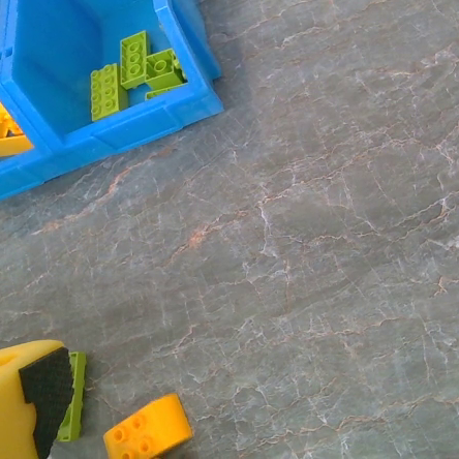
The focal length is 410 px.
Would rotating the camera to the right push the blue bin near (52, 20) further from the centre of view? Answer in JSON.
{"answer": "yes"}
Say the green lego near (110, 99) is blown leftward. Does it drift toward the edge or the middle of the image? Answer in JSON.
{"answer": "the edge"}
If this image is rotated 90 degrees counterclockwise, would the green lego near (110, 99) end up above or below the gripper? Answer in JSON.
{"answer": "below"}
